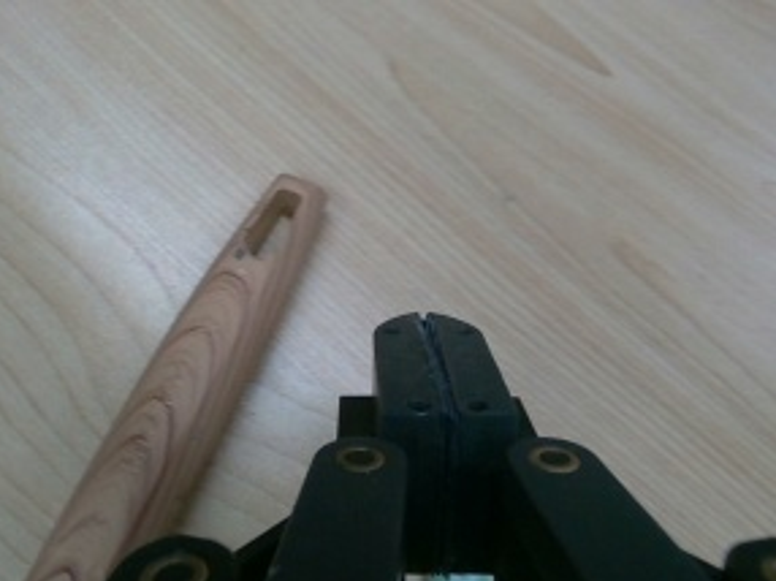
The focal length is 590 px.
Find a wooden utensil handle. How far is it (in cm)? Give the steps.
Location: (139, 479)
Edge pixels: (133, 393), (218, 442)
Size in pixels = √((218 − 133)² + (442 − 393)²) = 98 px
True size ≈ 2.3 cm
Depth = focal length × true size / size in pixels = 590 × 2.3 / 98 = 13.8 cm
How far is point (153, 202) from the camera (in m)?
0.16
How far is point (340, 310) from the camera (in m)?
0.16
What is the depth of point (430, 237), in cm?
17.2
